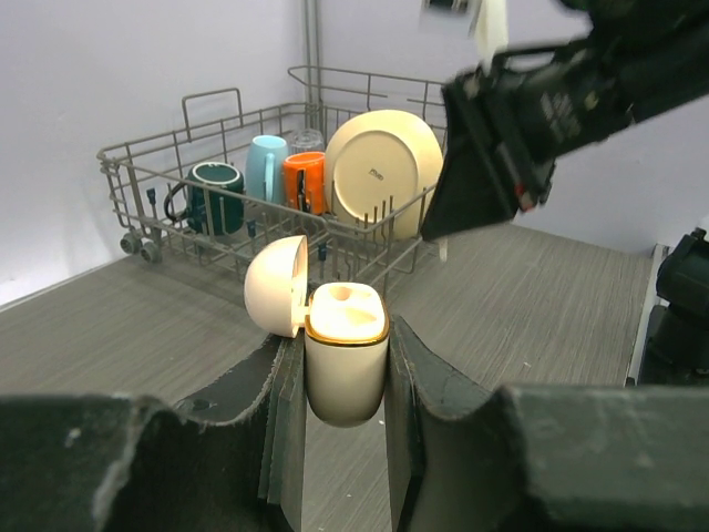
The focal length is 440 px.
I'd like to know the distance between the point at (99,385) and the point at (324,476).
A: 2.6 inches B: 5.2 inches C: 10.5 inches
C
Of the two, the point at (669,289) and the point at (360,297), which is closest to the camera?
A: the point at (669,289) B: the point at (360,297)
B
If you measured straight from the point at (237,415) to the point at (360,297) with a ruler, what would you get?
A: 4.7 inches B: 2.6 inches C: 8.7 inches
B
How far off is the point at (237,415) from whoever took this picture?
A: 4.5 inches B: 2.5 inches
B
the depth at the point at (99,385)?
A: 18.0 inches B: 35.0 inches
A
